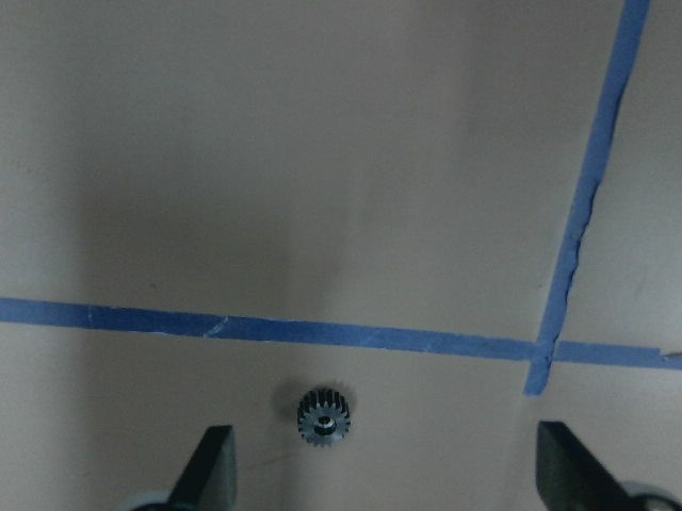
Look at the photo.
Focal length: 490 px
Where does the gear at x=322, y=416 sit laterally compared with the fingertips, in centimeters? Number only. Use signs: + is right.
-2.2
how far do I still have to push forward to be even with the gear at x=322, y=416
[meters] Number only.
0.042
